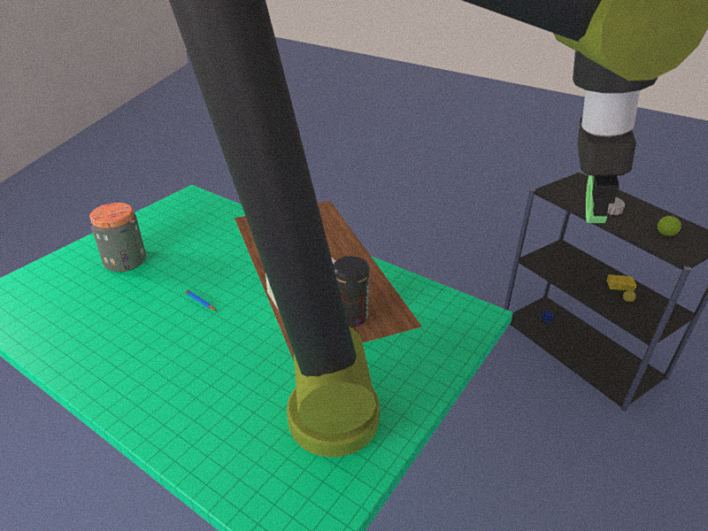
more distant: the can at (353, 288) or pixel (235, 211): pixel (235, 211)
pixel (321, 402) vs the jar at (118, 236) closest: pixel (321, 402)
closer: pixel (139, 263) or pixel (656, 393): pixel (139, 263)
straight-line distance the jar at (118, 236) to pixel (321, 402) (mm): 616
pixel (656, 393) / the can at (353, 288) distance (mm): 1679
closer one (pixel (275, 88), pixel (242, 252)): pixel (275, 88)
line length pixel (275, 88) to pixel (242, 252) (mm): 736
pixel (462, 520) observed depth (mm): 1666
